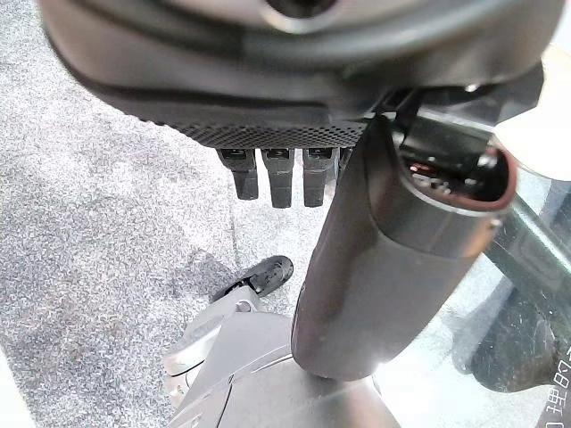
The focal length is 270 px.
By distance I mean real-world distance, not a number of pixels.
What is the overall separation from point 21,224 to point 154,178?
0.820ft

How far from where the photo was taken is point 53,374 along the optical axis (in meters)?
0.483

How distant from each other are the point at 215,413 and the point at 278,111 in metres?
0.130

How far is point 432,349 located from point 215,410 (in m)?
0.666

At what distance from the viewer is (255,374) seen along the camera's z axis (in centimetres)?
13.4

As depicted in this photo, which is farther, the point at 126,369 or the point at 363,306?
the point at 126,369

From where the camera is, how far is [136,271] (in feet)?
1.743

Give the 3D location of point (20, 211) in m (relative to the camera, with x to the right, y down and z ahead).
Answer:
(-0.531, -0.028, 0.515)

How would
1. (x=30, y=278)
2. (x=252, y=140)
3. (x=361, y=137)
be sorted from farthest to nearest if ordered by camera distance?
(x=30, y=278)
(x=252, y=140)
(x=361, y=137)

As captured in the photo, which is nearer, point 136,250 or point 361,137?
point 361,137

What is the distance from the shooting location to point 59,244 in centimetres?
51.7

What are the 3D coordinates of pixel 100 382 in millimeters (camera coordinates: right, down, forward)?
(-362, 285, 495)

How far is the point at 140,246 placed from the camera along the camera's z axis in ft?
1.774

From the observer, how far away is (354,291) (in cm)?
6.1

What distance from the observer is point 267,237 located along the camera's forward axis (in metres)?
0.588

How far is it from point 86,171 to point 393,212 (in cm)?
68.0

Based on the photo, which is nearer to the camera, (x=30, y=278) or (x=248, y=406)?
(x=248, y=406)

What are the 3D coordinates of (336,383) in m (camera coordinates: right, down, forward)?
(0.014, 0.058, 0.101)

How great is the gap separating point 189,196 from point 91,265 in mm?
221

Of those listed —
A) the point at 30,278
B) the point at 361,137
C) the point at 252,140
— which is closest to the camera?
the point at 361,137

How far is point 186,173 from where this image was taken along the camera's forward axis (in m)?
0.583

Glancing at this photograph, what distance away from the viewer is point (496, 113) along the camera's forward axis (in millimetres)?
48

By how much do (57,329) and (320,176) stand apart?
1.958ft
